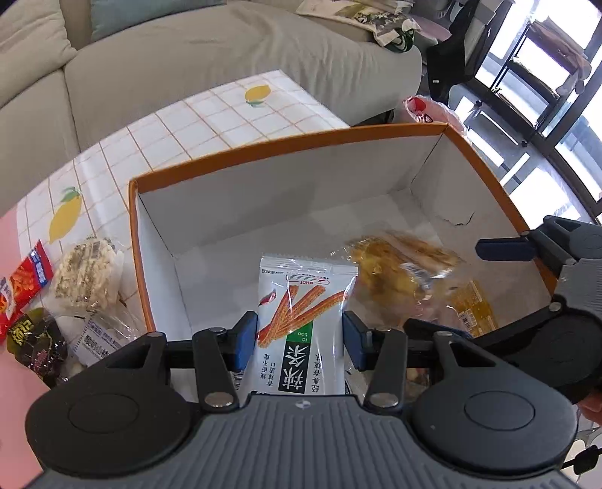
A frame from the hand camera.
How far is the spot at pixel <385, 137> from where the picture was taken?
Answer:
22.2 centimeters
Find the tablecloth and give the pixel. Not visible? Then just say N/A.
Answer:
<211, 124>
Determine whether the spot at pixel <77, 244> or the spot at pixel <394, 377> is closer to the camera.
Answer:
The spot at pixel <394, 377>
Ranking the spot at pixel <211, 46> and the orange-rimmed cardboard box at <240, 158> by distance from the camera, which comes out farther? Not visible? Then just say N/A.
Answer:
The spot at pixel <211, 46>
